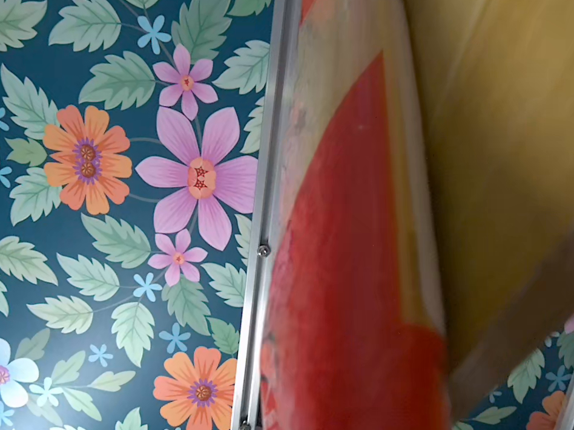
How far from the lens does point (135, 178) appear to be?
0.459 m

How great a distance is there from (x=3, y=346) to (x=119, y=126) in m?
0.287

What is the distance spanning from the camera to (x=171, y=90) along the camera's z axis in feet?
1.446

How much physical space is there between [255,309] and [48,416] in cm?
30.3

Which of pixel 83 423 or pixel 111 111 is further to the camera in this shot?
pixel 83 423

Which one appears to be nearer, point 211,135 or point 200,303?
point 211,135

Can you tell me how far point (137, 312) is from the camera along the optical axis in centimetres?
48.8

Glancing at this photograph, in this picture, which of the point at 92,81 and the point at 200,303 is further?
the point at 200,303

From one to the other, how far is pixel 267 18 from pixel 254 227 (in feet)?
0.643

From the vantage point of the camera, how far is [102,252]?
0.475m

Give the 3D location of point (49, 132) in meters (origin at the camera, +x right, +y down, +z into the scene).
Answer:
(-0.242, -0.077, 0.451)

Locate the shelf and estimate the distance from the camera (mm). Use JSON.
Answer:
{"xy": [531, 92], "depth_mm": 57}

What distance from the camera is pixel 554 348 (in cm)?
49.3

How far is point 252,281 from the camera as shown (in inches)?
17.27

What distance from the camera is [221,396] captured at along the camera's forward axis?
50.8 centimetres

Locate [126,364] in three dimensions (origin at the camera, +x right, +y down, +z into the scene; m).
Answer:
(-0.193, 0.173, 0.500)

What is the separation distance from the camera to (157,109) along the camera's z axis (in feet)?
1.458

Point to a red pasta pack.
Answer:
(347,280)

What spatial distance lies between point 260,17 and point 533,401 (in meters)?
0.560
